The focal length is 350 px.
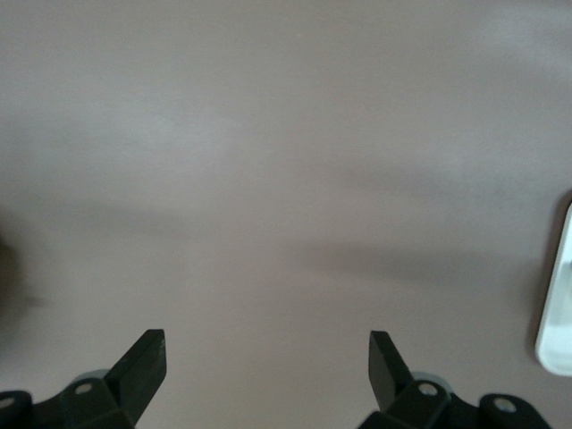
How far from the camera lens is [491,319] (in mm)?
405

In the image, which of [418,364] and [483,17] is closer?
[483,17]

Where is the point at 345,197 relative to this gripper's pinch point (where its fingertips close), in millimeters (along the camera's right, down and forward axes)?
(73, -86, 220)

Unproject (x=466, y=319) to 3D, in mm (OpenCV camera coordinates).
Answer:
(210, 119, 406)

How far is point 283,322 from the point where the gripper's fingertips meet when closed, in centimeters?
25.4

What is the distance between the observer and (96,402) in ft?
0.321

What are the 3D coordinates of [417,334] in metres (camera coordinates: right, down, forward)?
(0.153, 0.138, 0.410)

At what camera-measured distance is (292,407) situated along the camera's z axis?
430 millimetres

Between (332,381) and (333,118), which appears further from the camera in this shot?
(332,381)

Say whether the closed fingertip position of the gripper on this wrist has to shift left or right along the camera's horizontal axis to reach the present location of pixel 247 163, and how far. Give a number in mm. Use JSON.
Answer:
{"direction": "left", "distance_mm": 35}

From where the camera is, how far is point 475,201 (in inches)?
15.03

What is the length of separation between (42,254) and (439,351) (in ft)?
1.592

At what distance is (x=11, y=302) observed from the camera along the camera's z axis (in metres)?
0.416

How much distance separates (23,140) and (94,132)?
81 mm

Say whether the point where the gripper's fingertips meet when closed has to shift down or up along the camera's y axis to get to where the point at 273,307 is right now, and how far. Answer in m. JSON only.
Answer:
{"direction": "down", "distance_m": 0.042}

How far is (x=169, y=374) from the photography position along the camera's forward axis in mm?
427

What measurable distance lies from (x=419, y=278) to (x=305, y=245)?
13.8 cm

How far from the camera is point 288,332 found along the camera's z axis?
0.413m

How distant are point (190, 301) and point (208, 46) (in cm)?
28.4

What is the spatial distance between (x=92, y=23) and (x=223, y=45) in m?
0.139

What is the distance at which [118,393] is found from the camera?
0.373ft

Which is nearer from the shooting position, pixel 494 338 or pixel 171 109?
pixel 171 109

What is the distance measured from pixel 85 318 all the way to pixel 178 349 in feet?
0.388

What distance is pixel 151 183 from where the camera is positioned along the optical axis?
1.269ft

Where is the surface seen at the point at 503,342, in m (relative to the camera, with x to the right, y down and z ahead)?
(0.256, 0.148, 0.410)
